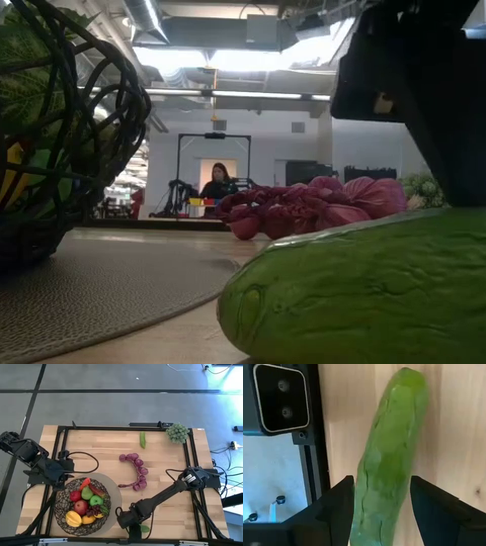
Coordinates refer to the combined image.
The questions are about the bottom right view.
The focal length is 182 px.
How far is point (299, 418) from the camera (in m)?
0.14
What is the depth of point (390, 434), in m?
0.10
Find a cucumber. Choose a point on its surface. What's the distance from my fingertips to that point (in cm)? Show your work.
Where the fingertips would meet: pixel (384, 483), depth: about 10.9 cm
Cucumber: pixel (391, 453), depth: about 10.6 cm
Ahead = object depth - fingertip depth = 10.6 - 10.9 = -0.3 cm
Right of the fingertips: about 0.4 cm
Down from the fingertips: about -1.8 cm
Straight-line distance = sqrt(ahead^2 + right^2 + down^2) = sqrt((-0.3)^2 + 0.4^2 + (-1.8)^2) = 1.9 cm
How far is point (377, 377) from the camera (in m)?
0.13
